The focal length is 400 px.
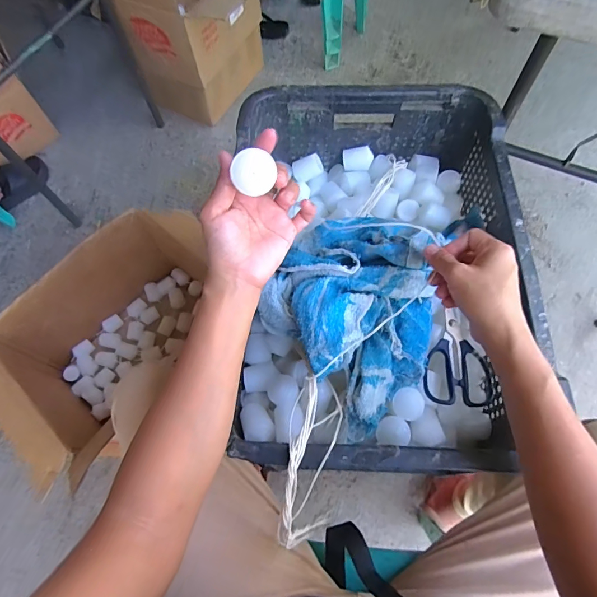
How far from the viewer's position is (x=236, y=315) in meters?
0.381

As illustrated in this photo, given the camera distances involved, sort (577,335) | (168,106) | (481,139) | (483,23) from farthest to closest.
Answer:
(483,23) > (168,106) > (577,335) > (481,139)

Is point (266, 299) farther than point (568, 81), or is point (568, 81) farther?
point (568, 81)

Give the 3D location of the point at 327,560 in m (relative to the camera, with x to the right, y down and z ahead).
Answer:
(0.036, 0.327, 0.498)

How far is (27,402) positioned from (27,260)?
2.188 ft

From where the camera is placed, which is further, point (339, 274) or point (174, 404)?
point (339, 274)

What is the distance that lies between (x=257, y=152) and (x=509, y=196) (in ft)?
1.160

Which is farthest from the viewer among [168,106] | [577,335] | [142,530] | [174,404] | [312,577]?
[168,106]

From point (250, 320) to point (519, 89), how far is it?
602 mm

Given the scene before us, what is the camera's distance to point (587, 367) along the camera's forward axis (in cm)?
101.4

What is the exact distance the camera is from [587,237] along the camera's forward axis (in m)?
1.170

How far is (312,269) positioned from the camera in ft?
1.565

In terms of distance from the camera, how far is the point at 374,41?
1549 millimetres

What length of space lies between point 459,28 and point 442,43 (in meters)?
0.106

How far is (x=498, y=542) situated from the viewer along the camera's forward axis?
1.403 ft

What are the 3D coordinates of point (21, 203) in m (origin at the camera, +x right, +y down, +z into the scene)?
(-0.875, -0.301, 1.260)

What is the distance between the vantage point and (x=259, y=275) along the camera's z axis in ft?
1.277

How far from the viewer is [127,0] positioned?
100.8 centimetres

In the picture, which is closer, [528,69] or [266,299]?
[266,299]

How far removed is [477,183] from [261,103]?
0.341 meters

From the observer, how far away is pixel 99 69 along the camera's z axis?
1.489 m

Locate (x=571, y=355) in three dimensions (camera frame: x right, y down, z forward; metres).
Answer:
(0.699, 0.147, 1.023)

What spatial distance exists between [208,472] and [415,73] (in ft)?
5.166
